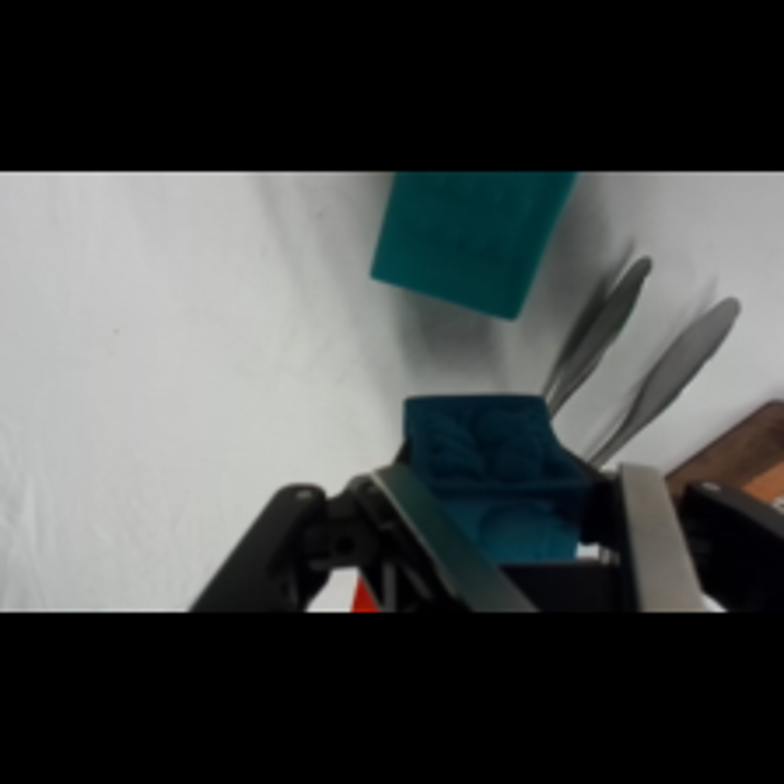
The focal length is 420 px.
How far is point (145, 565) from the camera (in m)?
0.365
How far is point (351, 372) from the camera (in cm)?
27.3
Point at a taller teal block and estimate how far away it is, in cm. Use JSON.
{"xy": [477, 239], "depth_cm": 13.8}
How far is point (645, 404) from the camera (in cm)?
25.6
